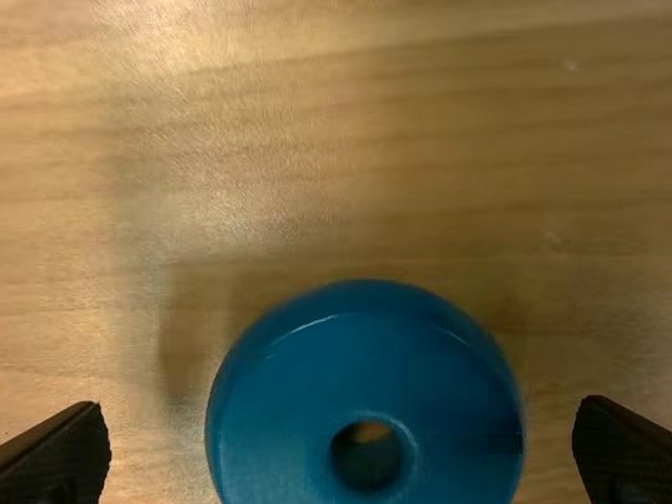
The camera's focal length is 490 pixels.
How far from the camera would you say point x=383, y=468 is? Answer in m. No need to be exact.
Answer:
0.10 metres
Say how far point x=447, y=275 is from point x=303, y=38. Answer in m. No need to be exact.
Answer:
0.06 metres
Depth to point x=447, y=275, please. Answer in m. No need to be exact.
Answer:
0.11 metres
What depth would a depth sensor at the camera report for point x=303, y=38? Answer in m. No need to be exact.
Answer:
0.10 metres
From where this photo was taken, how far away is point x=113, y=53? Answer in m. No need to be exact.
Answer:
0.10 metres
What is the Euclidean distance between point x=459, y=463 and point x=513, y=277? Answer in m. No need to be exact.
Answer:
0.04 metres
Point x=513, y=277 — depth? Answer in m. No need to be exact.
Answer:
0.11 metres
